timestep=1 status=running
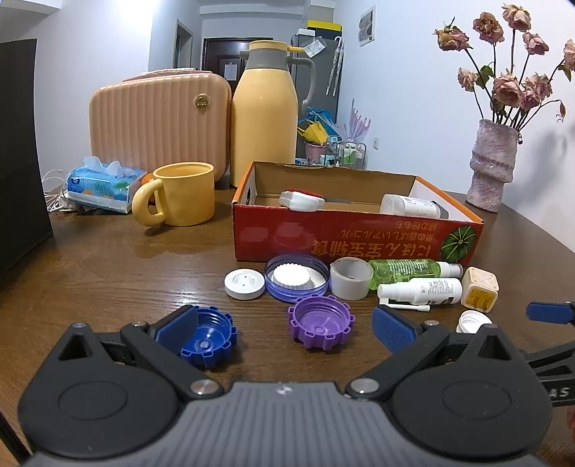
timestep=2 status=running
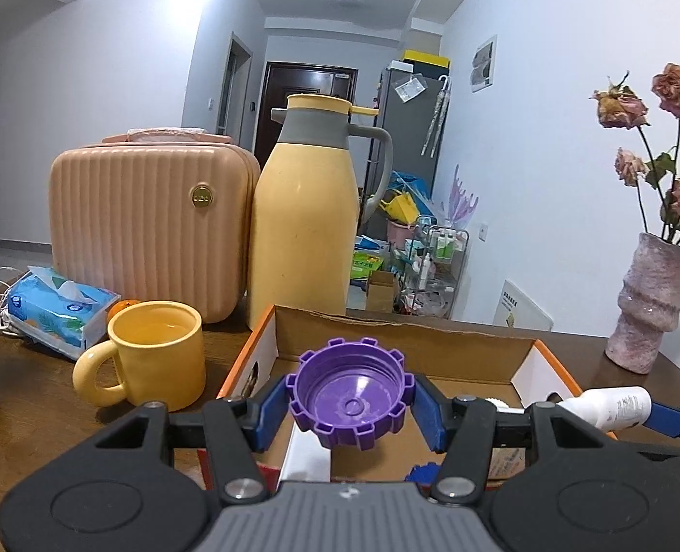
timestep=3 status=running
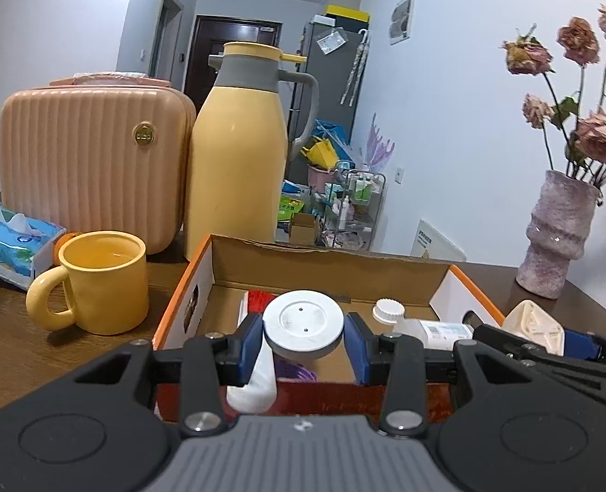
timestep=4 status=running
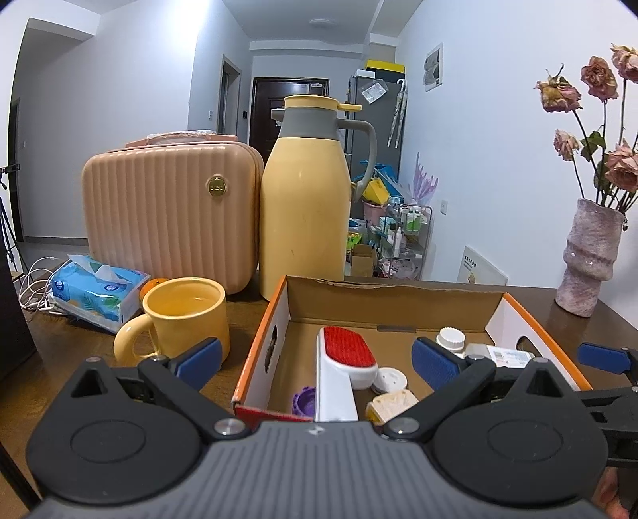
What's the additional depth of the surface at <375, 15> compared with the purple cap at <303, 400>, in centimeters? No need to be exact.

212 cm

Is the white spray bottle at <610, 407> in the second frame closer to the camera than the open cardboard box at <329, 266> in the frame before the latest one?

yep

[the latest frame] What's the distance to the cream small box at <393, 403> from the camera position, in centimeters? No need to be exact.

24 cm

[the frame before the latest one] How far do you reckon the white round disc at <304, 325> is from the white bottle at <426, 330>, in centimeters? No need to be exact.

18 cm

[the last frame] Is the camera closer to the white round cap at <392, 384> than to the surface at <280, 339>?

yep

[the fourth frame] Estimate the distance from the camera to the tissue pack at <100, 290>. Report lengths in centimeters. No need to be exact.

32 cm

